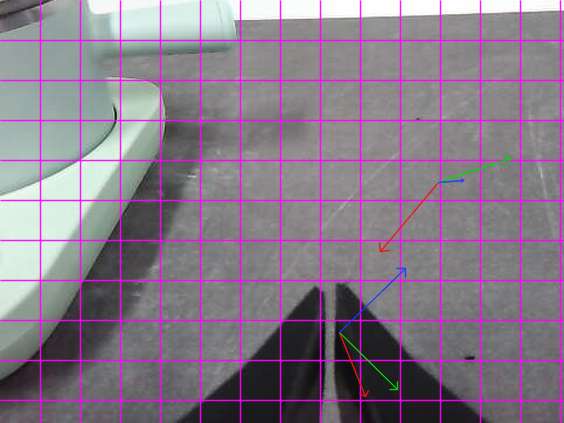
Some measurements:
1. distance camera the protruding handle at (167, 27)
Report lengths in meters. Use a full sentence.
As far as I can tell, the protruding handle at (167, 27) is 0.316m from the camera.
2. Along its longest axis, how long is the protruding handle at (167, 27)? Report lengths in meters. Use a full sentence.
The actual length of the protruding handle at (167, 27) is close to 0.080m.
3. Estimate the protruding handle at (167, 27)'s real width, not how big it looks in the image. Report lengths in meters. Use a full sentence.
To fit around the protruding handle at (167, 27), the fingers should spread 0.028m.
